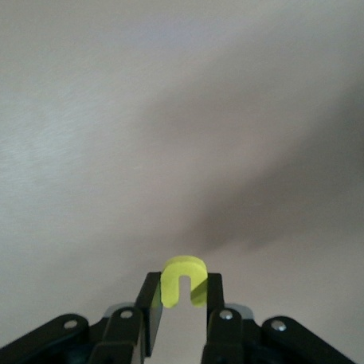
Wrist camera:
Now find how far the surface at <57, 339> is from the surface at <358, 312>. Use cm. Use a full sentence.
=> A string stretched from the surface at <358, 312> to the surface at <57, 339> would measure 21.2 cm.
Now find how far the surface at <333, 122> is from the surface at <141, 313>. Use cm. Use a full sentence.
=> A string stretched from the surface at <141, 313> to the surface at <333, 122> would measure 16.0 cm.
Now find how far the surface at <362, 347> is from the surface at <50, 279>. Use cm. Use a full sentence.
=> A string stretched from the surface at <50, 279> to the surface at <362, 347> would measure 23.7 cm.
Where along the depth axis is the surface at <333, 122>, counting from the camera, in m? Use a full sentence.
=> In camera coordinates, the surface at <333, 122> has a depth of 0.190 m.
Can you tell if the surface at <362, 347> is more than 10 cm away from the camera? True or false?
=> True.
